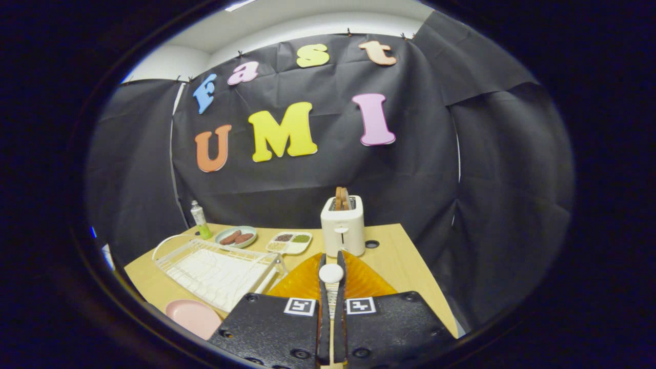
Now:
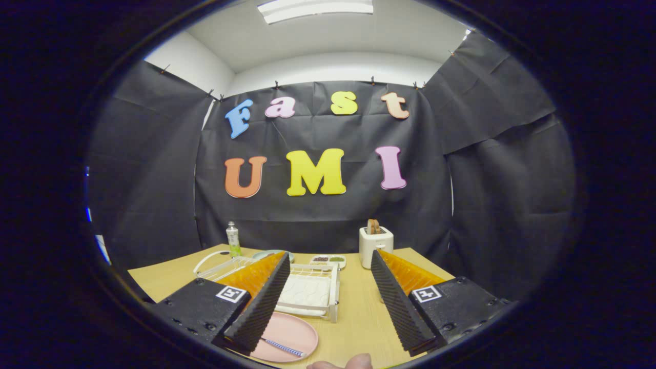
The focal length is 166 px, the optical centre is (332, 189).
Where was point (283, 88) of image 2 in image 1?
[246, 55]
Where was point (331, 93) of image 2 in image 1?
[297, 48]
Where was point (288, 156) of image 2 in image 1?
[250, 118]
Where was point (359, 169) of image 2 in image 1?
[333, 123]
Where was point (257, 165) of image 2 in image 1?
[222, 135]
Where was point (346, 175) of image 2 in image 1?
[317, 131]
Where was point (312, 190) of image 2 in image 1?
[279, 153]
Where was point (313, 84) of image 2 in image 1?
[279, 44]
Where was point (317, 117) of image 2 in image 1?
[281, 74]
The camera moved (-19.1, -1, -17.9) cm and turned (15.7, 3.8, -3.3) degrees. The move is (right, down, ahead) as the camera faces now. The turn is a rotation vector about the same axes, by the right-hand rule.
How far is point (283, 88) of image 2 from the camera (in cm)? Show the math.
Match in image 1: (246, 55)
Lens distortion: too large to triangulate
Depth by eye ≈ 101.3 cm
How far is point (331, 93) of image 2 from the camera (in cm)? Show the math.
Match in image 1: (297, 48)
Lens distortion: too large to triangulate
Depth by eye ≈ 100.2 cm
